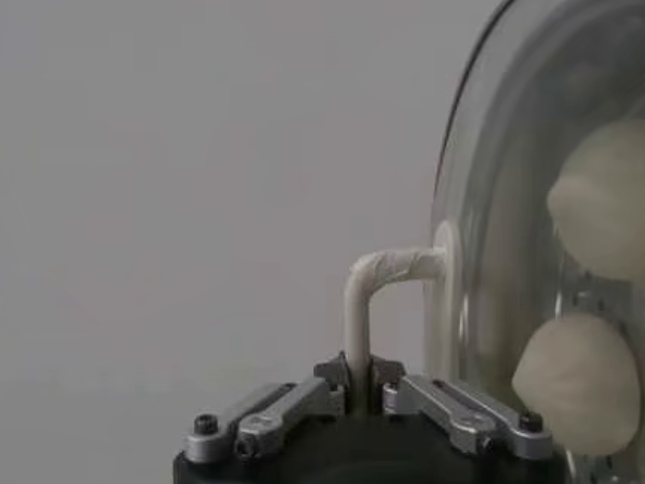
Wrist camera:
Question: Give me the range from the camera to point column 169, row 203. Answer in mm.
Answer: 557

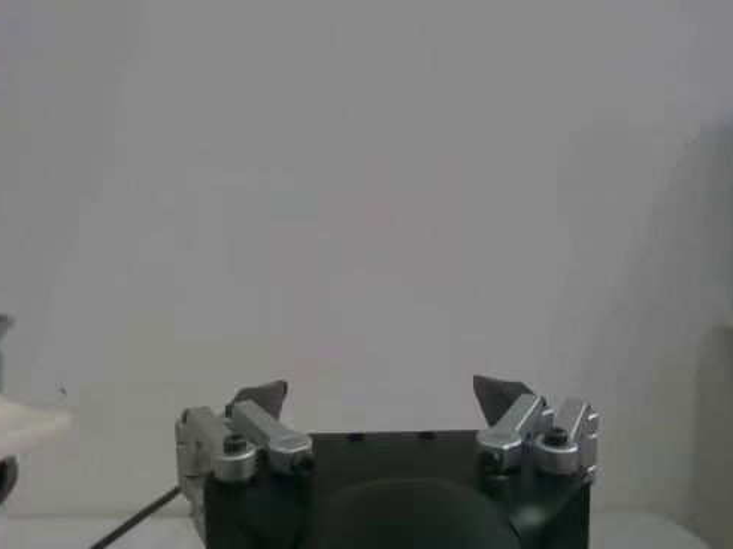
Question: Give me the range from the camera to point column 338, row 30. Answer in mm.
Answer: 544

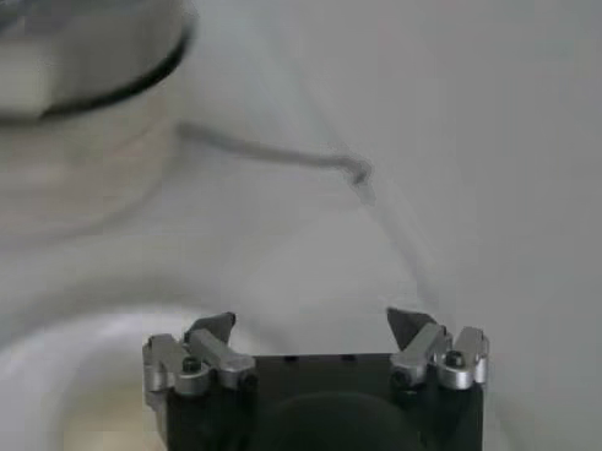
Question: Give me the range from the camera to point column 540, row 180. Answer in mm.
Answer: 378

